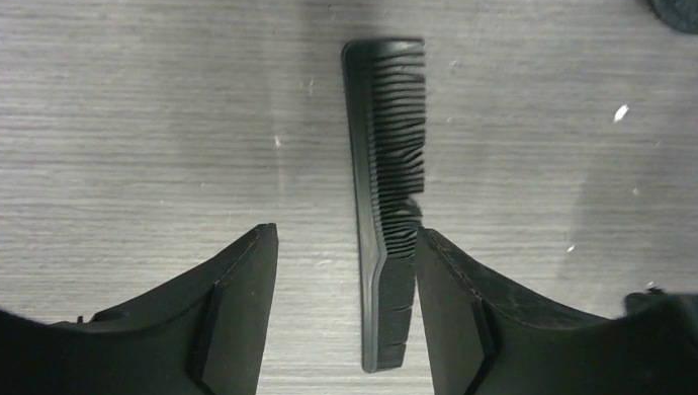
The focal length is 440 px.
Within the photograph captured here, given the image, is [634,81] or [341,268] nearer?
[634,81]

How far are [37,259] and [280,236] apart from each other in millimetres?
100

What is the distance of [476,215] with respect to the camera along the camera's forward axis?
0.551 feet

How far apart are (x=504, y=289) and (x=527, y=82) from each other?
0.075 m

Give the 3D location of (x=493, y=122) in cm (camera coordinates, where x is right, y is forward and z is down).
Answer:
(4.8, 14.3, -2.5)

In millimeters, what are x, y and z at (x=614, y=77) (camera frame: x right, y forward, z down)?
(84, 134, -38)

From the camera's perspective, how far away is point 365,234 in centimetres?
17.2

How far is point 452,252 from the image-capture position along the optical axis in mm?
116

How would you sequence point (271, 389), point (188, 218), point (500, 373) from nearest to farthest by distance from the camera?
point (500, 373) → point (188, 218) → point (271, 389)

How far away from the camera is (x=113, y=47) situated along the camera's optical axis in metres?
0.125

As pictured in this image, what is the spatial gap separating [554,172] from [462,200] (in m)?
0.034

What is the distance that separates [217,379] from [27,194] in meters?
0.121

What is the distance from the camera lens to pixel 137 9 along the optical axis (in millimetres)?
119

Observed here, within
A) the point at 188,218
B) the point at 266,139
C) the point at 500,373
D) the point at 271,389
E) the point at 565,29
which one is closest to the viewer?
the point at 500,373

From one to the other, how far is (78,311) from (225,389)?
0.474 feet

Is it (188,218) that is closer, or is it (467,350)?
(467,350)

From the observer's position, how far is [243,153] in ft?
0.487

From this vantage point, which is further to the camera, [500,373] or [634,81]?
[634,81]

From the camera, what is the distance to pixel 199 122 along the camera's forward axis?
0.462ft

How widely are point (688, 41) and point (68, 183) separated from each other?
0.682 feet

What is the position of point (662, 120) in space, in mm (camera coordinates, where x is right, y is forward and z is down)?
(106, 144, -26)

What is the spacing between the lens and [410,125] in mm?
143

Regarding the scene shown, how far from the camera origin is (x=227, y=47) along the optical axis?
0.126 meters
